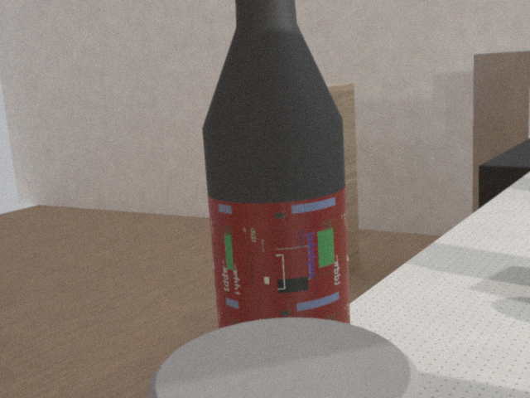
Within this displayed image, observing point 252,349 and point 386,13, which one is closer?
point 252,349

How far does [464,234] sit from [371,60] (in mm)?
2775

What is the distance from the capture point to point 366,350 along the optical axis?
5.96 inches

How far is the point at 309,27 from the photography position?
353.6cm

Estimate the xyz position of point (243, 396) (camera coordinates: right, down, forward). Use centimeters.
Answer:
(-0.5, 4.3, 13.3)

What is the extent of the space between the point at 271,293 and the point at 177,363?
16.3cm

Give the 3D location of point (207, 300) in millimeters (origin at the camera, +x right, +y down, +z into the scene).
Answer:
(-249, 439, 2649)

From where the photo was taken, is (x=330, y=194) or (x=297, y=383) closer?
(x=297, y=383)

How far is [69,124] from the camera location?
4652 mm

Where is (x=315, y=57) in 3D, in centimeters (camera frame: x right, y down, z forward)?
(29.5, -81.9, 355.4)

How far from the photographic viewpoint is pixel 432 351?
460 millimetres

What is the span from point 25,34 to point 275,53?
489.5cm

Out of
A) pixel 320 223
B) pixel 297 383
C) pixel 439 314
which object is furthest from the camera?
pixel 439 314

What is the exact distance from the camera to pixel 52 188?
4.891 m

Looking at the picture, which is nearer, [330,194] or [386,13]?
[330,194]

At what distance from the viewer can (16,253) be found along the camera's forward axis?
3594mm

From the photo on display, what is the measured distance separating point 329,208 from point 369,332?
155 millimetres

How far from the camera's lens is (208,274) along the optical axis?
3.001 metres

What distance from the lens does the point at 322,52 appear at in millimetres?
3527

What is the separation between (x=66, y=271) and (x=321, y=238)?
10.113 feet

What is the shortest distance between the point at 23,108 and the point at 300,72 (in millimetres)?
4994

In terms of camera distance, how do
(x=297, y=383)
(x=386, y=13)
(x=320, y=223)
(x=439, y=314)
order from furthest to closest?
(x=386, y=13)
(x=439, y=314)
(x=320, y=223)
(x=297, y=383)

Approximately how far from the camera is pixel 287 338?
16.1 cm
